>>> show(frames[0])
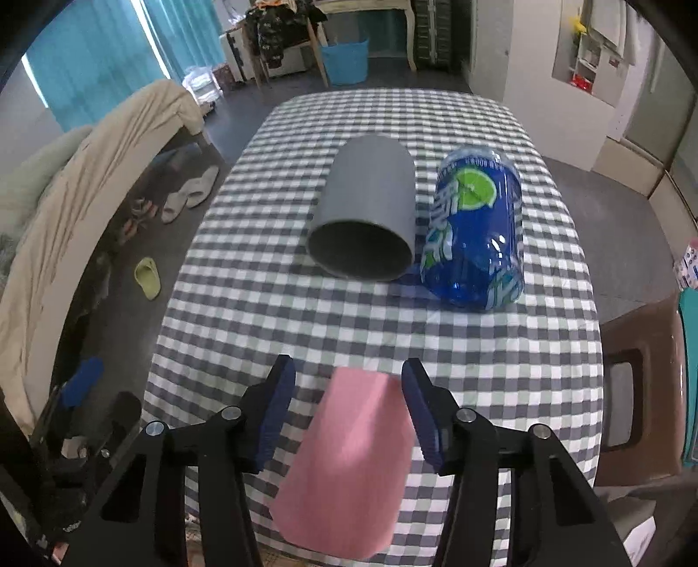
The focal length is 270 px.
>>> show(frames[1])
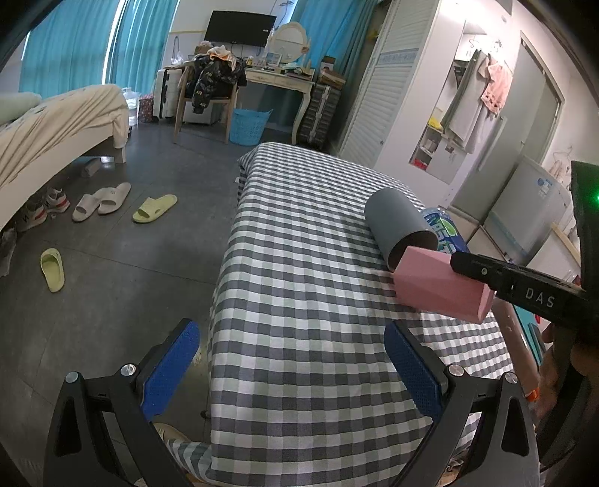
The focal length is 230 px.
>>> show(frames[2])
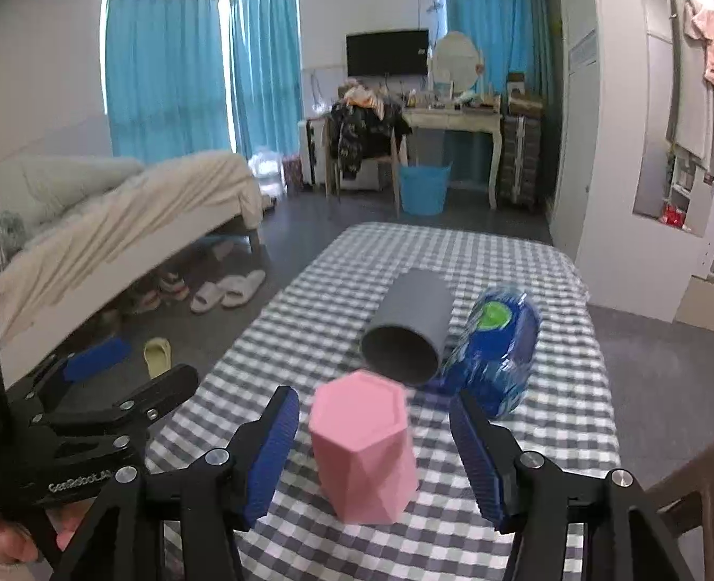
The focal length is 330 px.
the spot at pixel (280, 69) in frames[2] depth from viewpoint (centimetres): 282.2
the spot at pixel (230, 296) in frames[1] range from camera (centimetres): 18.3
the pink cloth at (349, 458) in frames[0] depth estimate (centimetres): 10.0
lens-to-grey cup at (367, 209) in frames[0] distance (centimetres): 14.7
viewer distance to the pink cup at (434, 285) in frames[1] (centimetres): 17.2
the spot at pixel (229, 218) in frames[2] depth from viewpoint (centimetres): 161.6
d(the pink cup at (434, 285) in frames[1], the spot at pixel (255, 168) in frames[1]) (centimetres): 31.2
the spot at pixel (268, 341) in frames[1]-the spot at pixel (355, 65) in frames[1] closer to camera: spot at pixel (268, 341) in frames[1]
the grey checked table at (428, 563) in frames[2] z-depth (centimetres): 15.0
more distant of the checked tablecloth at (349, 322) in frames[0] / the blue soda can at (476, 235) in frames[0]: checked tablecloth
